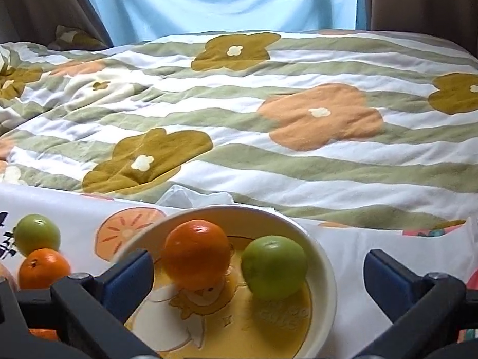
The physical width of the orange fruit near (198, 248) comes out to 5.7 cm.
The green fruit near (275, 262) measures 5.3 cm across.
